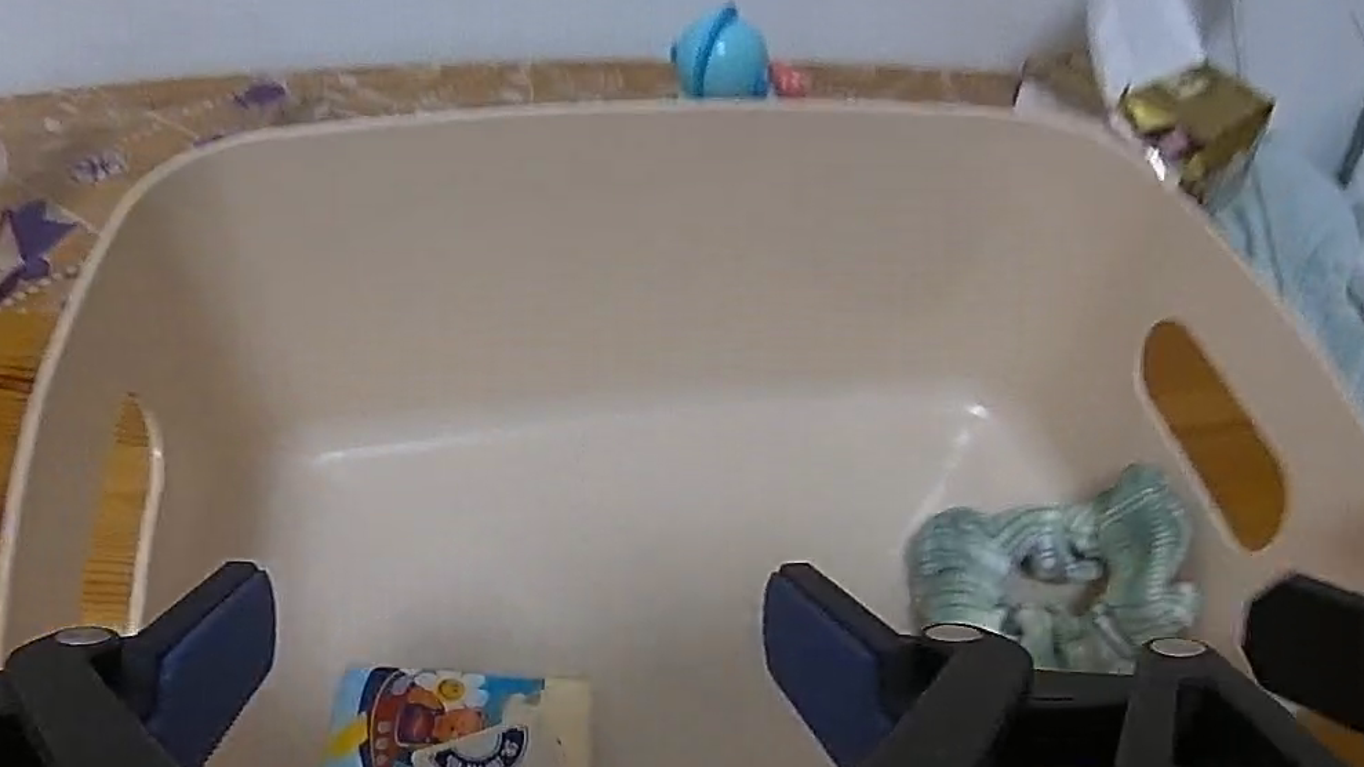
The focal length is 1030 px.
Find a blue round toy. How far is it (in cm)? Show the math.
Position in the image: (719, 54)
Endpoints: (670, 51), (768, 51)
Size in pixels = 768 − 670 = 98 px
Physical size ≈ 4.6 cm
Distance = focal length × physical size / size in pixels = 1030 × 4.6 / 98 = 48.3 cm
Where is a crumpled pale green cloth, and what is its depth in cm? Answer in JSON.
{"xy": [1050, 564], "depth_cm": 26.8}
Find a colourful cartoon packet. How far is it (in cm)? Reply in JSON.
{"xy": [436, 737], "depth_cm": 23.6}
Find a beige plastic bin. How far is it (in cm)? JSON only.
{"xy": [664, 178], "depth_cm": 29.3}
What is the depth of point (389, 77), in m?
0.544
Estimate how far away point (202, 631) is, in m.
0.119
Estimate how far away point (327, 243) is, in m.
0.291
